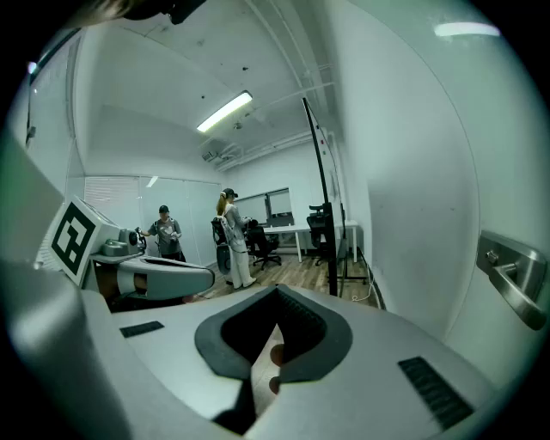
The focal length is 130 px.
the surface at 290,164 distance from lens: 3.408 m
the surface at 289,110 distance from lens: 2.675 m
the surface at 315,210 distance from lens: 3.178 m
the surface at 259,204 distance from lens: 3.946 m
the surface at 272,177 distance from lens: 3.630 m
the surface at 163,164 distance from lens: 2.498 m
